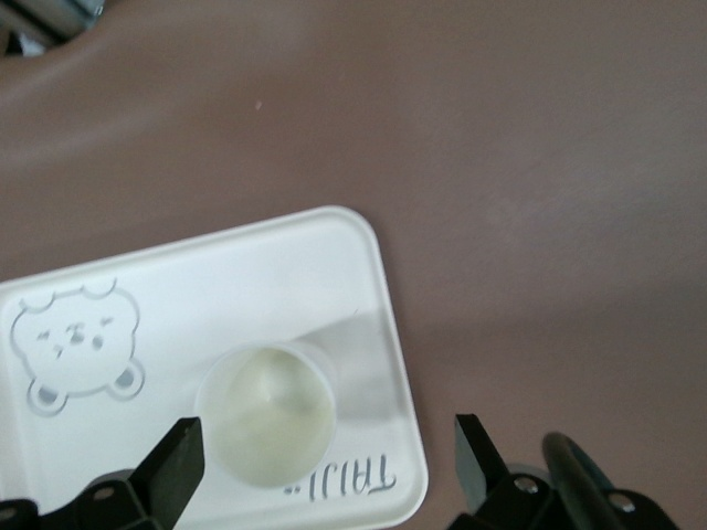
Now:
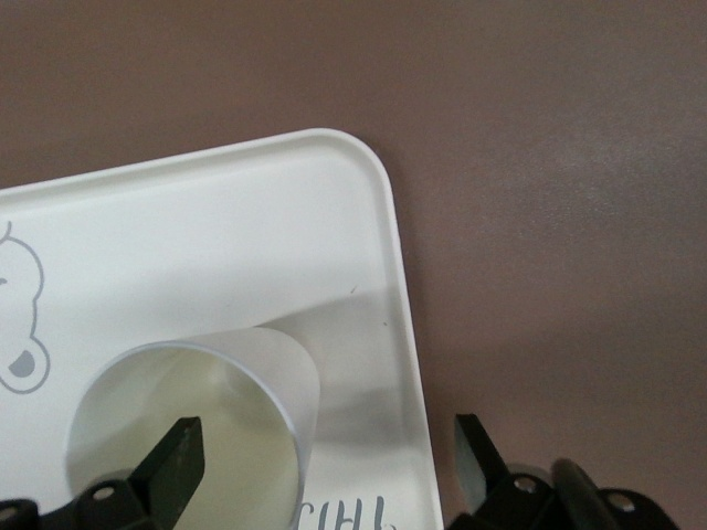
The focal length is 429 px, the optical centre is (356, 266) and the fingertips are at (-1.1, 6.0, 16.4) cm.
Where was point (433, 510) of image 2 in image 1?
[420, 461]
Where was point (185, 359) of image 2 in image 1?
[245, 366]
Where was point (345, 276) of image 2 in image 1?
[349, 303]
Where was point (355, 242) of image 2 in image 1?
[354, 280]
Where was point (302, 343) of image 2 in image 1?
[323, 350]
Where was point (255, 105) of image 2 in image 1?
[280, 192]
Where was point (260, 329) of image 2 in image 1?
[294, 342]
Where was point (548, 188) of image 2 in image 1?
[480, 236]
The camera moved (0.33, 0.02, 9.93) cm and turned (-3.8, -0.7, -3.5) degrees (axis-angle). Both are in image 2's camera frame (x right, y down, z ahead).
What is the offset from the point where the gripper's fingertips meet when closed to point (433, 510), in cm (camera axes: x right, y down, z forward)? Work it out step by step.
Same point in image 1: (420, 461)
Lens distortion: small
Without the rotation = (420, 461) rotated by (3.8, 0.7, 3.5) degrees = (413, 432)
Disparity in y = 432 - 510 = -78 px
Pixels from centre = 432 - 266 = 166 px
Depth = (focal length * move down - pixels from centre * move ahead) / disparity = (429 * 0.02 - 166 * 9.93) / (-78) = (8.58 - 1648.38) / (-78) = -1639.8 / (-78) = 21.0 cm
Right of the camera ~ 3.8 cm
Down from the camera ~ 12.1 cm
Offset = (right, down, depth) - fingertips = (3.8, 12.1, 21.0) - (-1.1, 6.0, 16.4) = (4.9, 6.1, 4.6) cm
Between the fingers? no
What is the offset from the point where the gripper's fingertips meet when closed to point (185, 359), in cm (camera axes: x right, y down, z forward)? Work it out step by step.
Same point in image 1: (245, 366)
Lens distortion: small
Without the rotation = (245, 366) rotated by (3.8, 0.7, 3.5) degrees = (247, 330)
Disparity in x = 247 - 185 = 62 px
Pixels from centre = 247 - 356 = -109 px
Depth = (focal length * move right - pixels from centre * move ahead) / disparity = (429 * 0.33 - (-109) * 9.93) / 62 = (141.57 - (-1082.37)) / 62 = 1223.94 / 62 = 19.7 cm
Right of the camera = (x - centre x) * depth / focal length = (185 - 356) * 19.7 / 429 = -7.9 cm
Down from the camera = (y - centre y) * depth / focal length = (359 - 266) * 19.7 / 429 = 4.3 cm
Offset = (right, down, depth) - fingertips = (-7.9, 4.3, 19.7) - (-1.1, 6.0, 16.4) = (-6.8, -1.7, 3.3) cm
Between the fingers? no
